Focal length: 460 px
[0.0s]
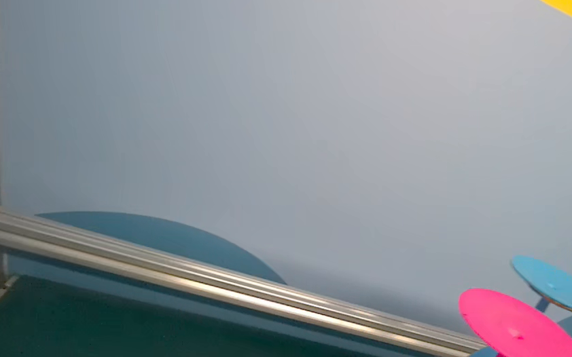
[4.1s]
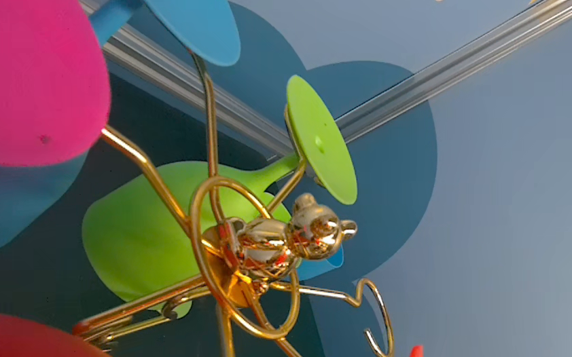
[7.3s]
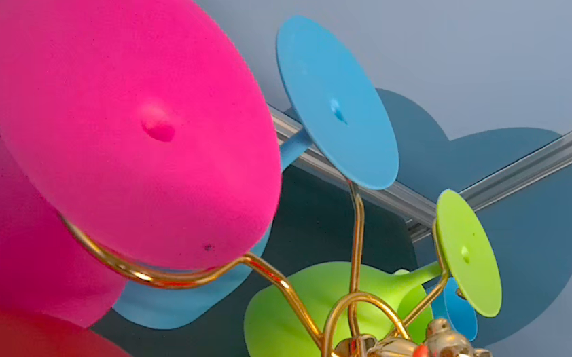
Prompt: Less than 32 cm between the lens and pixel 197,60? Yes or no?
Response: yes

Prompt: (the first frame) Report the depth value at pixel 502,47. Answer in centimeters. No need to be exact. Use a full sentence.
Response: The estimated depth of pixel 502,47 from the camera is 54 cm.

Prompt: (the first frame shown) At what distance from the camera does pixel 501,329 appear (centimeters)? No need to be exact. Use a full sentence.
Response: The photo places pixel 501,329 at a depth of 22 cm.

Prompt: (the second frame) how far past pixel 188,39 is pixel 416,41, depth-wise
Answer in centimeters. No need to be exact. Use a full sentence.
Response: The extra depth of pixel 416,41 over pixel 188,39 is 60 cm.

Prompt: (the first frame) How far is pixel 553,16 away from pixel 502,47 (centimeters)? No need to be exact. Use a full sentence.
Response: Pixel 553,16 and pixel 502,47 sit about 6 cm from each other.

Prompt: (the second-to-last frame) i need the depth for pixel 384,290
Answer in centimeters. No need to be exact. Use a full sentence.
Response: Measured from the camera, pixel 384,290 is 84 cm away.

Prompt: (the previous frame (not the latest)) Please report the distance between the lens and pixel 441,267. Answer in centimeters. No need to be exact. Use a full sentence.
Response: Looking through the camera, pixel 441,267 is about 79 cm away.

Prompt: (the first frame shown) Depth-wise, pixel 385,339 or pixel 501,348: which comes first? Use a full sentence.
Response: Between pixel 385,339 and pixel 501,348, the one more in the foreground is pixel 501,348.

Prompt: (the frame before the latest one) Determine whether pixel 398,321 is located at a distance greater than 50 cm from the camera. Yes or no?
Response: yes

